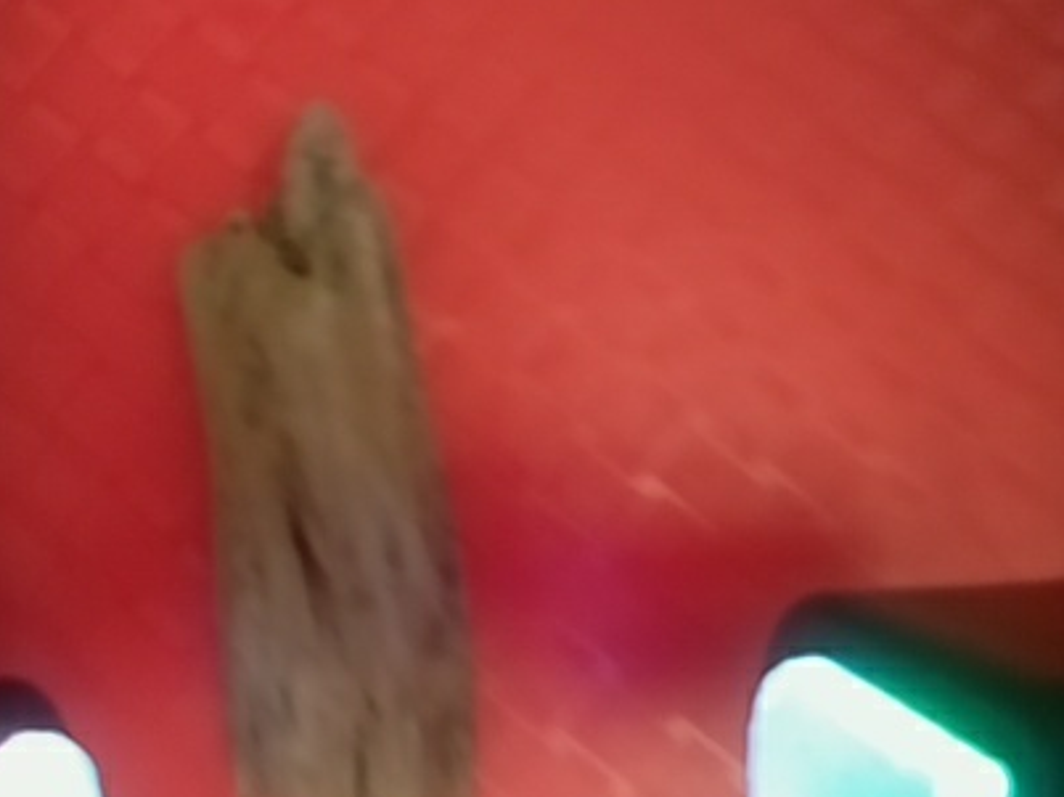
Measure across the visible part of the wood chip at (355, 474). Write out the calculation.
Physical size ≈ 1.9 cm
Opposite edges: (213, 490), (439, 465)
Apparent size = √((439 - 213)² + (490 - 465)²) = 227 px
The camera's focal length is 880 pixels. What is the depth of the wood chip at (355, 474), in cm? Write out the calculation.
Distance from the camera = focal length × physical size / apparent size = 880 × 1.9 / 227 = 7.4 cm
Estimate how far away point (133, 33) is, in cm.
8.6
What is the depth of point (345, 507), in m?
0.067
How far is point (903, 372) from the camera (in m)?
0.085
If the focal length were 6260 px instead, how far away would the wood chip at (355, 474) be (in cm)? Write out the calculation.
Distance from the camera = focal length × physical size / apparent size = 6260 × 1.9 / 227 = 52.4 cm
